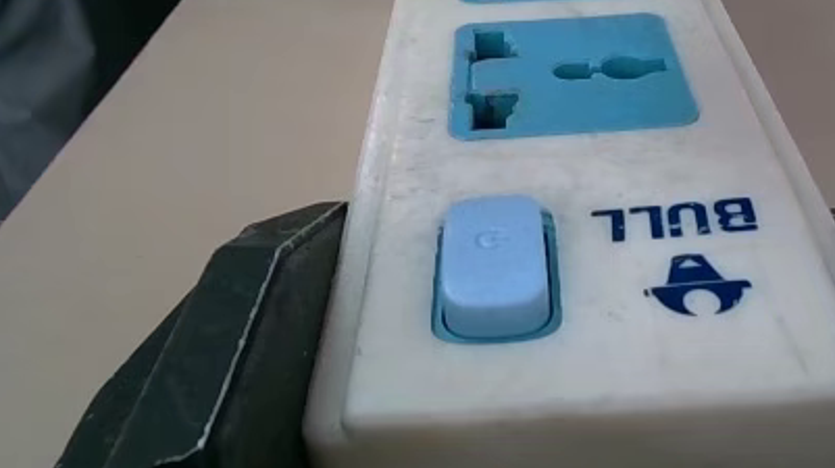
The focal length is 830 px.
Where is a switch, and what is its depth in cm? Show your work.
Pixel: (496, 296)
Endpoints: (440, 268), (548, 268)
Span in the image = 548 - 440 = 108 px
Actual span ≈ 1.0 cm
Depth = focal length * actual span / span in the image = 830 * 1.0 / 108 = 7.7 cm
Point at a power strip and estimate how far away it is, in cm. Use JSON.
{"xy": [606, 342], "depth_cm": 7.6}
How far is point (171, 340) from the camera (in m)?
0.065
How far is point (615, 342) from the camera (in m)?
0.075
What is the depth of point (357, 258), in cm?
8.6
